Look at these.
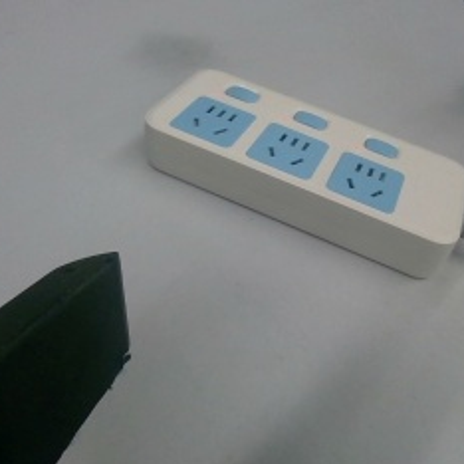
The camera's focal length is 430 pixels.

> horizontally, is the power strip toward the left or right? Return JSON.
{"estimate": "right"}
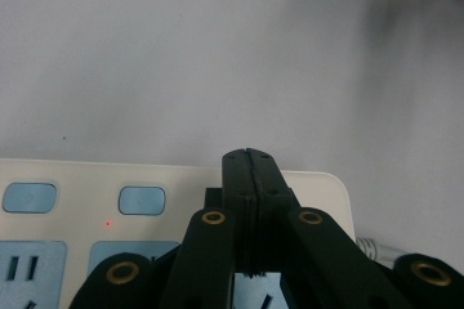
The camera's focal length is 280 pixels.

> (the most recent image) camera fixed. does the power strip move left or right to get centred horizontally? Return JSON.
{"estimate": "right"}
